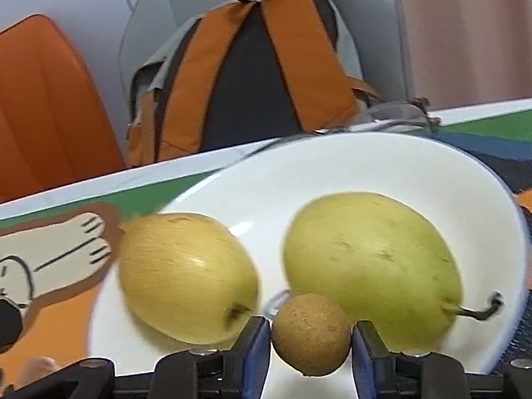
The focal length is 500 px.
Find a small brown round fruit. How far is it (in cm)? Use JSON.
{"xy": [311, 330], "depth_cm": 13.4}
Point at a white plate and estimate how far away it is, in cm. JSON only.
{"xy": [362, 168], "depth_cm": 28.6}
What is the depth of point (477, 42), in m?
1.361
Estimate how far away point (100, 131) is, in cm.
95.4
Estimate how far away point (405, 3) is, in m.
1.323
